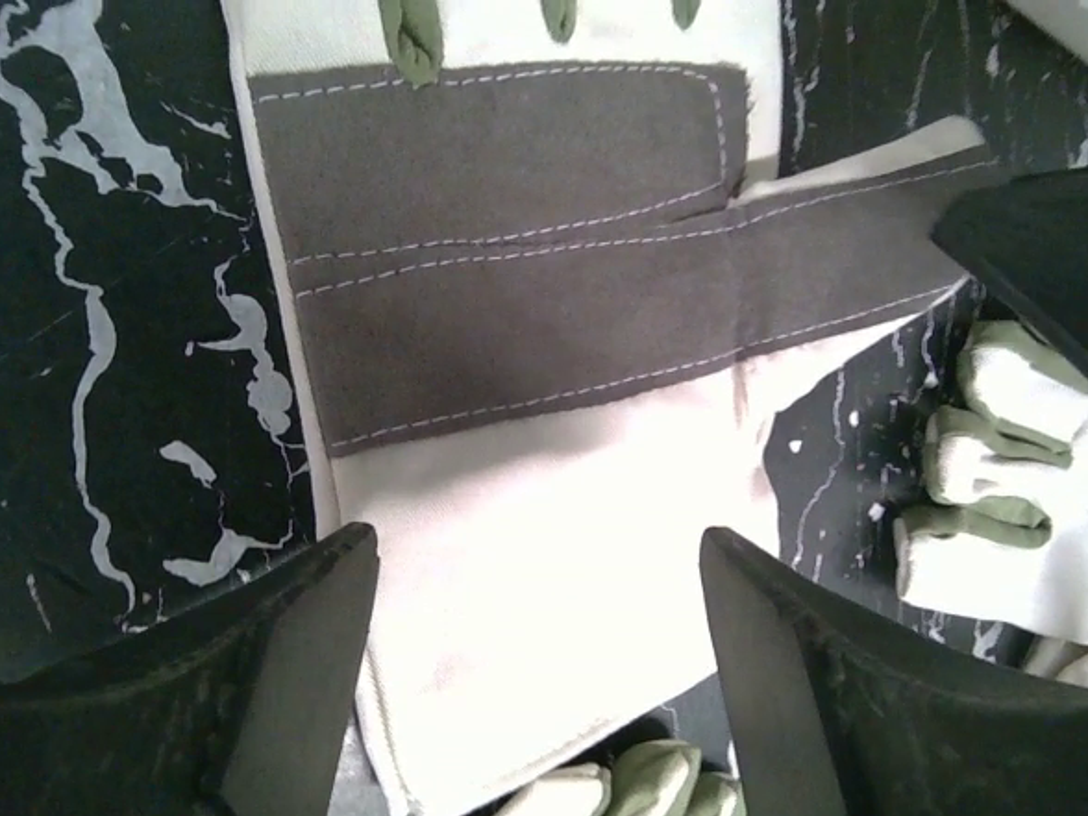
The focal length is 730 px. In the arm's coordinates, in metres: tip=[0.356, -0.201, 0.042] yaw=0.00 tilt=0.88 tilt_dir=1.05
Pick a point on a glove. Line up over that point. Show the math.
Glove: pixel (1029, 541)
Spot straight below the gripper: (500, 525)
Offset right in the picture ≈ 0.217 m
Offset up in the picture ≈ -0.031 m
Picture right, in the arm's axes = (cos(yaw), sin(yaw)) = (cos(0.00), sin(0.00)) = (1.000, 0.000)
Picture up, in the arm's axes = (-sin(yaw), cos(yaw)) = (0.000, 1.000)
Move = offset right × picture right + offset up × picture up = 0.217 × (1.000, 0.000) + (-0.031) × (0.000, 1.000) = (0.217, -0.031) m
New position = tip + move = (0.356, -0.201) + (0.217, -0.031) = (0.573, -0.232) m
Distance to move = √(0.217² + (-0.031)²) = 0.219 m
Lined up already (within 0.02 m)? 0.219 ≥ 0.02, so no
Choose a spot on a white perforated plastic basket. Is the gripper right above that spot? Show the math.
White perforated plastic basket: pixel (1087, 36)
Spot straight below the gripper: (500, 525)
Offset right in the picture ≈ 0.213 m
Offset up in the picture ≈ 0.143 m
Picture right, in the arm's axes = (cos(yaw), sin(yaw)) = (cos(0.00), sin(0.00)) = (1.000, 0.000)
Picture up, in the arm's axes = (-sin(yaw), cos(yaw)) = (0.000, 1.000)
Move = offset right × picture right + offset up × picture up = 0.213 × (1.000, 0.000) + 0.143 × (0.000, 1.000) = (0.213, 0.143) m
New position = tip + move = (0.356, -0.201) + (0.213, 0.143) = (0.569, -0.058) m
Distance to move = √(0.213² + 0.143²) = 0.257 m
Lined up (within 0.02 m)? 0.257 ≥ 0.02, so no
